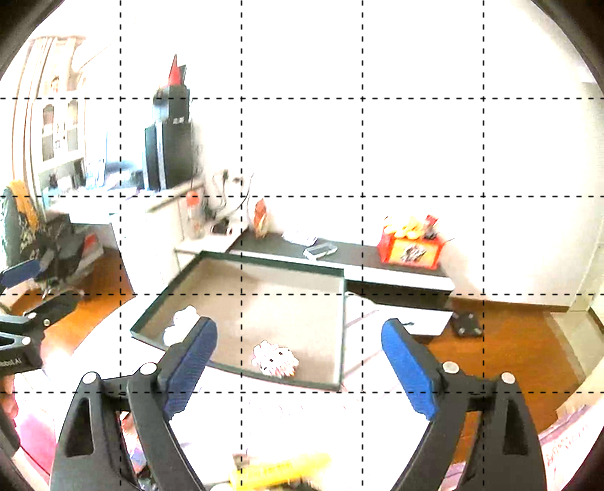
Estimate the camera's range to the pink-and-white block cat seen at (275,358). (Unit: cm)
26.9
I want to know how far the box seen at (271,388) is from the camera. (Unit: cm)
22.7
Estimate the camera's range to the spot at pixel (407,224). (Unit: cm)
105.2
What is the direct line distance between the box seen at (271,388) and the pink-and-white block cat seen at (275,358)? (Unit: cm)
4.6
